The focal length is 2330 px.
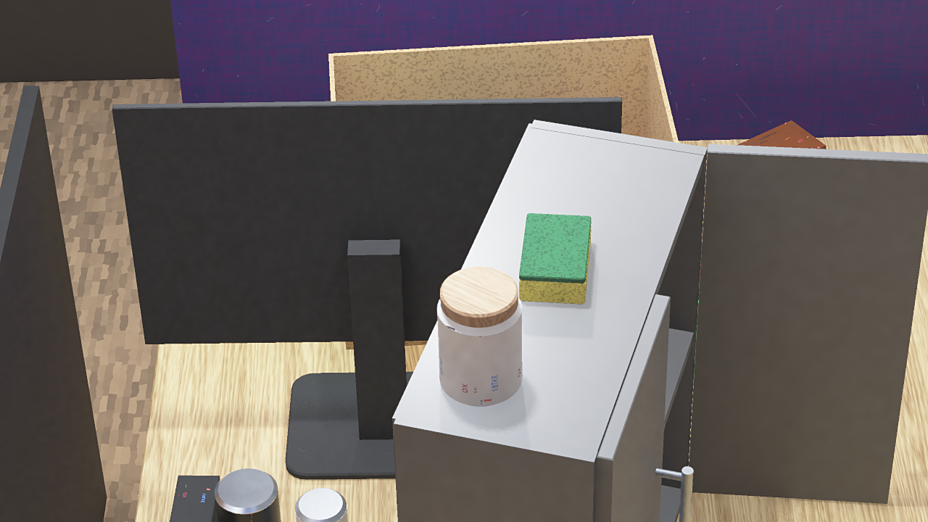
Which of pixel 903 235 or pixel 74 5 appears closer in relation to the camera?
pixel 903 235

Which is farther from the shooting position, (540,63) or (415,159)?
(540,63)

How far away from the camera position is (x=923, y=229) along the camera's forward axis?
2301 mm

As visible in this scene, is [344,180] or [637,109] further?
[637,109]

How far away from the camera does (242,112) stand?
2372 millimetres

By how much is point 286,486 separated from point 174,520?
14.7cm

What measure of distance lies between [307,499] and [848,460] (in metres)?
0.589

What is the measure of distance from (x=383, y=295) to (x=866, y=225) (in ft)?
1.724

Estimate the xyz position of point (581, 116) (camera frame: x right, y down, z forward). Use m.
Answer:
(0.119, -0.148, 2.374)

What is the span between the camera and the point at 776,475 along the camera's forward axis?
2.536m

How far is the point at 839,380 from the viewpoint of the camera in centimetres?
243.8

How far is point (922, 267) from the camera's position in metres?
2.861

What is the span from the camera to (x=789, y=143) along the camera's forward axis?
2.822 m

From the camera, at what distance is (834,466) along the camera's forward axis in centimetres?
251.8

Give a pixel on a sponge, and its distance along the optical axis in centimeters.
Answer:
(554,258), 209.7 centimeters

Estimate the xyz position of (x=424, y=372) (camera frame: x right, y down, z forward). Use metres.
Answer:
(-0.034, 0.097, 2.029)

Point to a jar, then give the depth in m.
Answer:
(480, 336), 1.935 m

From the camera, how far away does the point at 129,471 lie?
3.537 meters

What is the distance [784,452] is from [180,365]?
72.5 cm
